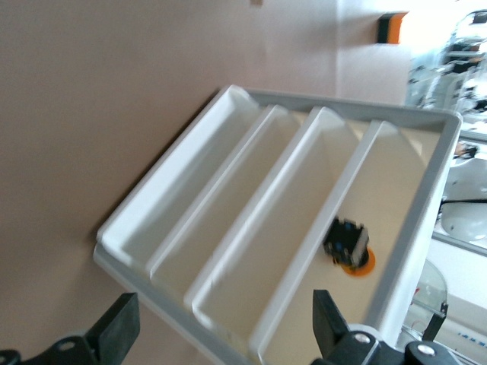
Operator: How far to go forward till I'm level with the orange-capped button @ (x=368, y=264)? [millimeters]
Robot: 146 mm
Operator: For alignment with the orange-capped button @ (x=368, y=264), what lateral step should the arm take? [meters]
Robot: right by 0.141 m
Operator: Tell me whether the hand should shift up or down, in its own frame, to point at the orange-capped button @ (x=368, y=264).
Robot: down
